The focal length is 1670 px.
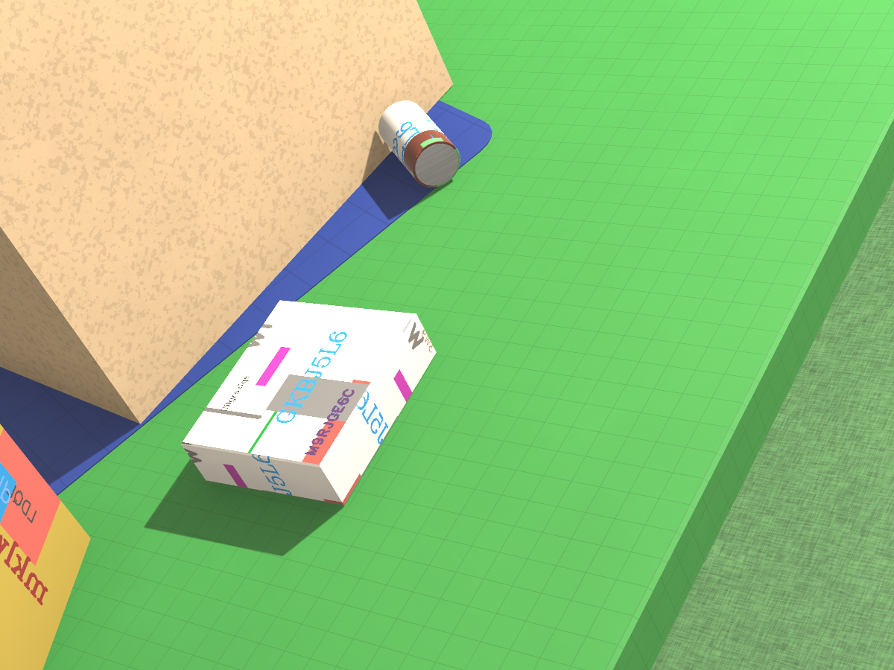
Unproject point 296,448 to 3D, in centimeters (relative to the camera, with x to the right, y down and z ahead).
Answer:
(-6.4, 4.8, 70.9)

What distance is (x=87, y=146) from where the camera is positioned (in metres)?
0.743

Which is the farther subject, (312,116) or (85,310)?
(312,116)

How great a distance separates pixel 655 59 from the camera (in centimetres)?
86.3

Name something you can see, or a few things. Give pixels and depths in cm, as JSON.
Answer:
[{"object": "box", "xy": [311, 400], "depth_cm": 72.7}]

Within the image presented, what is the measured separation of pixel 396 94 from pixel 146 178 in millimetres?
167

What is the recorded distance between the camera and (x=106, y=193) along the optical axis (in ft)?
2.481

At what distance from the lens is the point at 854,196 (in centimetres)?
74.0

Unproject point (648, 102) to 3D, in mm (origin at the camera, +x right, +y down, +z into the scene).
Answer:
(101, -117, 839)

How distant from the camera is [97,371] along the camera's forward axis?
30.81 inches

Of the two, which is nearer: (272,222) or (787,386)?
(787,386)

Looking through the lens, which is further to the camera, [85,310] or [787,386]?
[85,310]

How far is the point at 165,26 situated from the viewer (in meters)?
0.760

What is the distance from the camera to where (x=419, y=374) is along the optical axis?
0.751m

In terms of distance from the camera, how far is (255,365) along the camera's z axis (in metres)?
0.759

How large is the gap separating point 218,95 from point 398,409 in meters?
0.178

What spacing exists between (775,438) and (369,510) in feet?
3.236

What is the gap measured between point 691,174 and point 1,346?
35.7 centimetres
